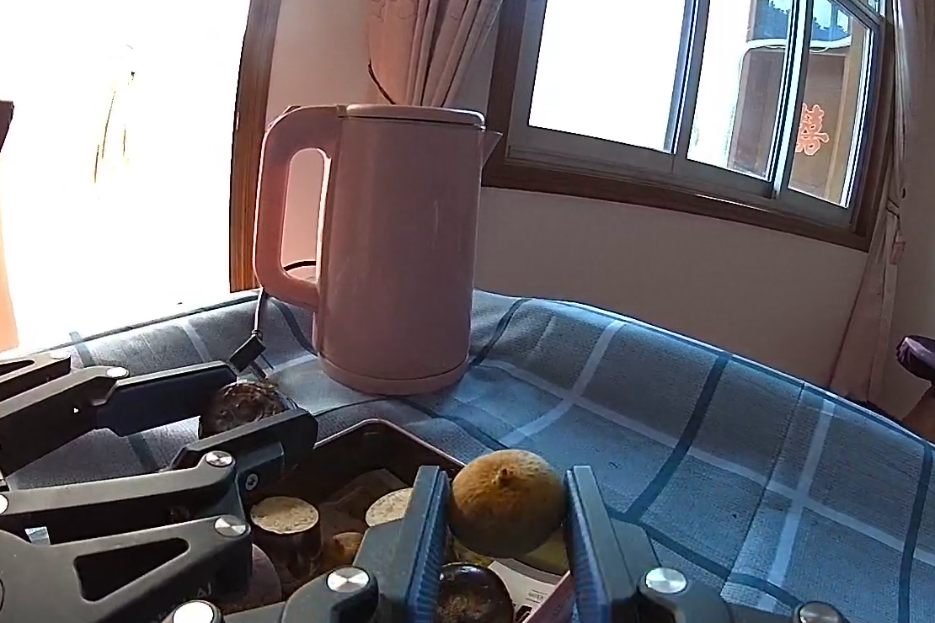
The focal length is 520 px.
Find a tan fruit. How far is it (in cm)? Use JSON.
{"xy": [505, 503], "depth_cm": 10.6}
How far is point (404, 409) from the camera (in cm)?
38.4
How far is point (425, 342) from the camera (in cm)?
41.6
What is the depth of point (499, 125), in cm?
110.8
